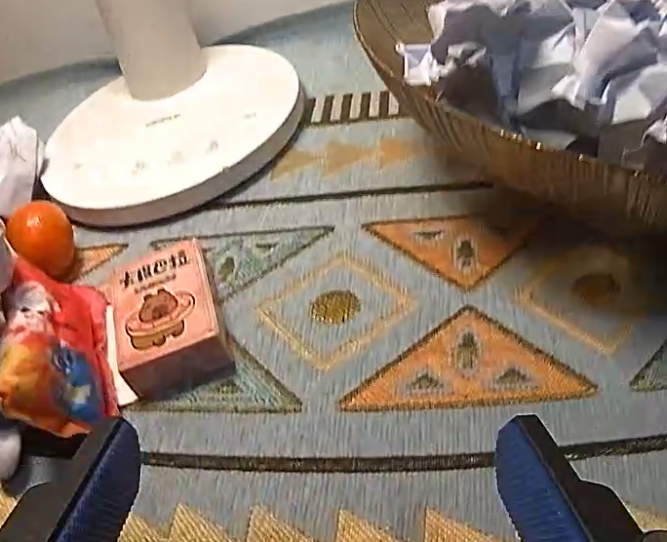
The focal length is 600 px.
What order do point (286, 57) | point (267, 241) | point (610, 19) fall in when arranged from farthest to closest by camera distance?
1. point (286, 57)
2. point (267, 241)
3. point (610, 19)

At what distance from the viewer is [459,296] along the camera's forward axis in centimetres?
22.5

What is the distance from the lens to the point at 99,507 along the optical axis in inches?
3.52

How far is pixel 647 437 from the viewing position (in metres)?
0.17

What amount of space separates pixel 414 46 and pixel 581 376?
16.1 centimetres

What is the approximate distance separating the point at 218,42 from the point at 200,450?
29.8 cm

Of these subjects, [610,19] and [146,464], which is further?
[146,464]

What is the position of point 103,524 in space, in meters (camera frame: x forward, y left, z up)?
(0.090, 0.038, -0.043)

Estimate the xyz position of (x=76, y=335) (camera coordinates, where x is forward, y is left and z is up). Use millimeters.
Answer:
(211, 96, -24)

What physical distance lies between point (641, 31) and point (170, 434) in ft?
0.67

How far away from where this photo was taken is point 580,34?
0.630 feet

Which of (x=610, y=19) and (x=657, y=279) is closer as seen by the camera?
(x=610, y=19)

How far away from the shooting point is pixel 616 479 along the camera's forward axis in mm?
165

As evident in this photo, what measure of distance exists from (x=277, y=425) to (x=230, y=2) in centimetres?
29.7

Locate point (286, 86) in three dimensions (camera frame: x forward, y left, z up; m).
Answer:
(0.321, 0.026, 0.102)

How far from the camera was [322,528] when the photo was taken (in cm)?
17.4

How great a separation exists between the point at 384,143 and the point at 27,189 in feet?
0.64

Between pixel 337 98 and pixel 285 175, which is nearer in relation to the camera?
pixel 285 175

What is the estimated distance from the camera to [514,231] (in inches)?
9.56

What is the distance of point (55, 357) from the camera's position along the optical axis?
194 mm

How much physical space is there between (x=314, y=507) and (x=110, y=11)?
0.28m

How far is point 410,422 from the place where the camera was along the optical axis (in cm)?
19.4

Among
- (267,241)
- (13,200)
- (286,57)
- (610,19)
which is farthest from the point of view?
(286,57)
